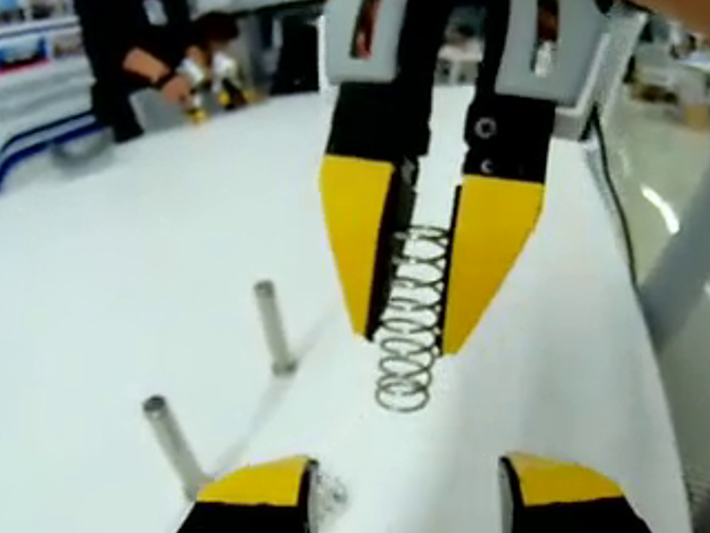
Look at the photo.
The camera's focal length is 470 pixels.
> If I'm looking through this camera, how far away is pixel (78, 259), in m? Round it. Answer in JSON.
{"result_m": 0.47}
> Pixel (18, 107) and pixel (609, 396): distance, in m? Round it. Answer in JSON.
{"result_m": 2.47}
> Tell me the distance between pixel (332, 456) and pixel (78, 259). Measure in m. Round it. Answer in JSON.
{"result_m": 0.40}
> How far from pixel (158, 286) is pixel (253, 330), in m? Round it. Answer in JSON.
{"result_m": 0.13}
